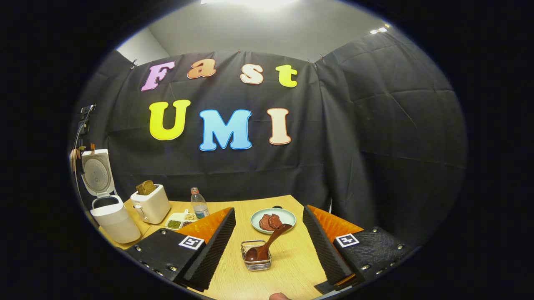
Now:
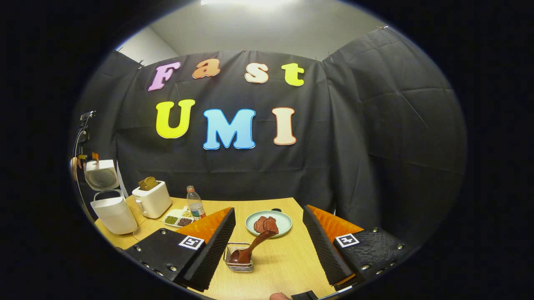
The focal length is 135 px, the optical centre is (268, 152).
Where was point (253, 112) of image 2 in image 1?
[248, 113]
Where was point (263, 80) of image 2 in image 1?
[258, 81]
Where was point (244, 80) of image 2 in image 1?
[239, 80]
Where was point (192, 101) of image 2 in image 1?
[188, 102]
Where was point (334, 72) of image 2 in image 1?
[326, 74]
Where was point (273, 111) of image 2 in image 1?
[268, 111]
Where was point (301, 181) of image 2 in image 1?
[297, 179]
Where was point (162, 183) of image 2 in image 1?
[160, 187]
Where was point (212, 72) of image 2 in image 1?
[208, 73]
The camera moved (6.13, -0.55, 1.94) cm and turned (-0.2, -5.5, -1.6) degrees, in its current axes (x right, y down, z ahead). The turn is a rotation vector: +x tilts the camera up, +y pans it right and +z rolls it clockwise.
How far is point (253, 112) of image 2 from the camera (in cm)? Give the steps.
Same point in image 1: (248, 113)
Lens distortion: too large to triangulate
Depth ≈ 85.9 cm
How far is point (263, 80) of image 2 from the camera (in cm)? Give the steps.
Same point in image 1: (258, 81)
Lens distortion: too large to triangulate
Depth ≈ 85.3 cm
